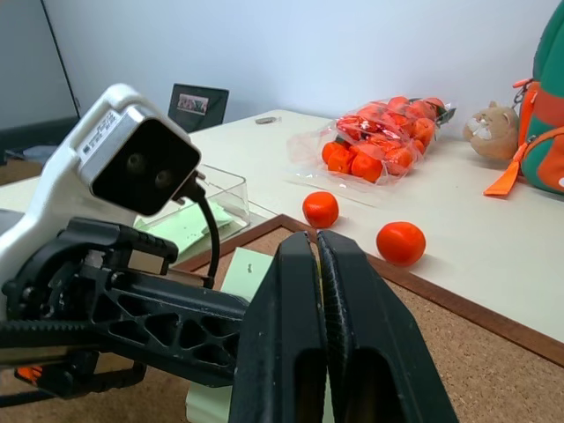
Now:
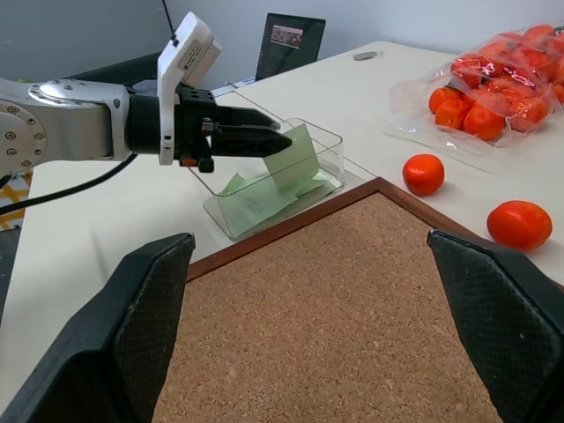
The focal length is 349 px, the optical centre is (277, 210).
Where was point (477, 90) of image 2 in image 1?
[358, 141]
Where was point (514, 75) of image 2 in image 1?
[384, 130]
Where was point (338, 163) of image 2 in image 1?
[244, 206]
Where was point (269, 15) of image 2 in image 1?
[175, 85]
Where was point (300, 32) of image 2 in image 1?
[206, 100]
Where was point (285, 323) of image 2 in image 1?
hidden
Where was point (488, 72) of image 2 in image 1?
[365, 128]
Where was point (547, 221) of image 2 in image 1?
[421, 236]
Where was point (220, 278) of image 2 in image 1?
hidden
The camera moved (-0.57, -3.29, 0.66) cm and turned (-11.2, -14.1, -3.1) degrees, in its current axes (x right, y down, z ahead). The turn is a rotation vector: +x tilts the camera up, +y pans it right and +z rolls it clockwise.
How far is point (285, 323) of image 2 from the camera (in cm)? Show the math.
In image 1: hidden, so can't triangulate
Depth ≈ 24.2 cm
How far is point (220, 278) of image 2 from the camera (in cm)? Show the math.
In image 1: hidden, so can't triangulate
Depth ≈ 28.8 cm
